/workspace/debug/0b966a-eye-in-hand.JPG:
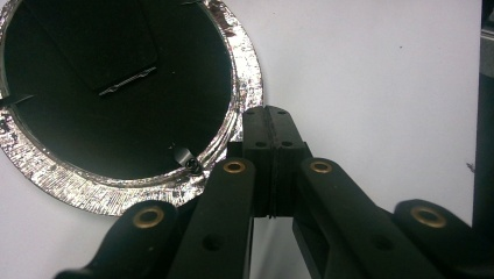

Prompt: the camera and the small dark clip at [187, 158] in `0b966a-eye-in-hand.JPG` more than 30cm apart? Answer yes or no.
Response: no

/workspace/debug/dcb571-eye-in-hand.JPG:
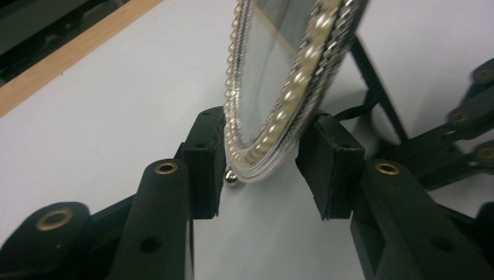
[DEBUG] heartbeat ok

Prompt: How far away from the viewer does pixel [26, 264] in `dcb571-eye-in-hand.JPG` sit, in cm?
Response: 4.9cm

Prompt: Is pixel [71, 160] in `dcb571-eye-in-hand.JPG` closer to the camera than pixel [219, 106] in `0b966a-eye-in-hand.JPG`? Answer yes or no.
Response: no

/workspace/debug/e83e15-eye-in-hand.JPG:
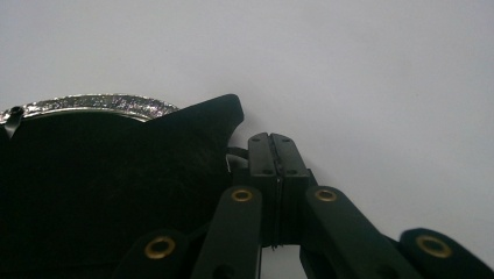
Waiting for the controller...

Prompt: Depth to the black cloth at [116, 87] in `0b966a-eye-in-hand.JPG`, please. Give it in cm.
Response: 12.5cm

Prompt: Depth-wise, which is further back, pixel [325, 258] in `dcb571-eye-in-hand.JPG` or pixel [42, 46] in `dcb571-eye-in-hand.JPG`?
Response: pixel [42, 46] in `dcb571-eye-in-hand.JPG`

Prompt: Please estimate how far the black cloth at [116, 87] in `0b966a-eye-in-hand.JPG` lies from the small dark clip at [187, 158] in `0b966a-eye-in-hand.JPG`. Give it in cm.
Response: 5.4cm

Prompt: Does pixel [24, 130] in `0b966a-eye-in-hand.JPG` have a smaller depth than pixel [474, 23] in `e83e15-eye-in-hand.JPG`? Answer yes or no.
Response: yes

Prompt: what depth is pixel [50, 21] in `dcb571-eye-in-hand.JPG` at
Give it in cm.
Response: 139.6cm

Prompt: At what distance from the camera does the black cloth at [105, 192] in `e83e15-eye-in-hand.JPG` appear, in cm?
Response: 9.3cm

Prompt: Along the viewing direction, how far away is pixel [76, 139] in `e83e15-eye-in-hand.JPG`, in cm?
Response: 10.4cm

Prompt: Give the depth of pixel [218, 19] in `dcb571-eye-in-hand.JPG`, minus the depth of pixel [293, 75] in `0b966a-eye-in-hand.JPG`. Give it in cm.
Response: 17.0cm

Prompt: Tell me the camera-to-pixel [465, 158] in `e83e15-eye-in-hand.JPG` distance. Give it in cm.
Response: 12.5cm

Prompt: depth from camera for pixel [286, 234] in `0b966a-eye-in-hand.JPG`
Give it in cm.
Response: 9.6cm

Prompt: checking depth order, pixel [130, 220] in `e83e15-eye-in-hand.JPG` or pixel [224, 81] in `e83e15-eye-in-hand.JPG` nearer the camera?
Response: pixel [130, 220] in `e83e15-eye-in-hand.JPG`

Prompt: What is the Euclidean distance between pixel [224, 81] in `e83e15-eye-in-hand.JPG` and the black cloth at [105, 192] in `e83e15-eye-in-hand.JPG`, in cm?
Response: 8.6cm

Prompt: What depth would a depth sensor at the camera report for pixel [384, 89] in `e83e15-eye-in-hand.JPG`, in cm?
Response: 14.5cm

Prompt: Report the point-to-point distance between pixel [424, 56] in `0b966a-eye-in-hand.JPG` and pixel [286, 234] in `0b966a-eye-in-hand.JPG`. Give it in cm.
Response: 11.7cm

